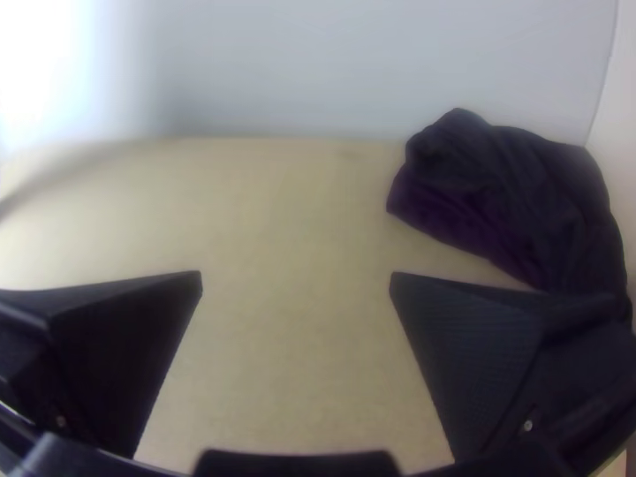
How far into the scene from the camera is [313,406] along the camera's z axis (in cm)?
20.5

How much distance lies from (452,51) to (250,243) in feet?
1.54

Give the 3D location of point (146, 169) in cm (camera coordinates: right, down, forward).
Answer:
(-26.8, -10.3, 41.1)

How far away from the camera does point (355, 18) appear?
0.41 m

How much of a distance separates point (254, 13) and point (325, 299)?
1.539 ft

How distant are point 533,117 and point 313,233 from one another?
0.56 meters

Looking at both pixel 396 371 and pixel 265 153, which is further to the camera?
pixel 265 153

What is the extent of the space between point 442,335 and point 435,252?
24.6cm

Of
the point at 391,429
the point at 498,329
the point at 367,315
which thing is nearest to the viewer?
the point at 498,329

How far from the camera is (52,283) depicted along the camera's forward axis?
0.26 m

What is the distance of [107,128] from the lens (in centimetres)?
58.6

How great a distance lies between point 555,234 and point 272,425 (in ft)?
0.92

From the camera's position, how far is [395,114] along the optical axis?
531 millimetres

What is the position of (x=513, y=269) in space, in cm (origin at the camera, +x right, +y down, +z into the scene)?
(20.8, 3.9, 27.3)

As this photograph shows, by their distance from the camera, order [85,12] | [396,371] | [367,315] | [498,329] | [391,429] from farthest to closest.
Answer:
[85,12] → [367,315] → [396,371] → [391,429] → [498,329]

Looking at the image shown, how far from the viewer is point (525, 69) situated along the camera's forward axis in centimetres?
42.1

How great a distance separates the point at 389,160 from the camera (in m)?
0.42

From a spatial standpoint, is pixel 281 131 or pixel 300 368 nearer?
pixel 300 368

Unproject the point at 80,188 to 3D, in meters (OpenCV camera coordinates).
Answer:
(-0.385, -0.070, 0.379)

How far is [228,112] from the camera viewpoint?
54.9 cm

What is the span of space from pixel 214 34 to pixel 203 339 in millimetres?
501

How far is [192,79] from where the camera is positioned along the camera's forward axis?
1.637 feet

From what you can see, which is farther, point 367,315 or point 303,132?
point 303,132
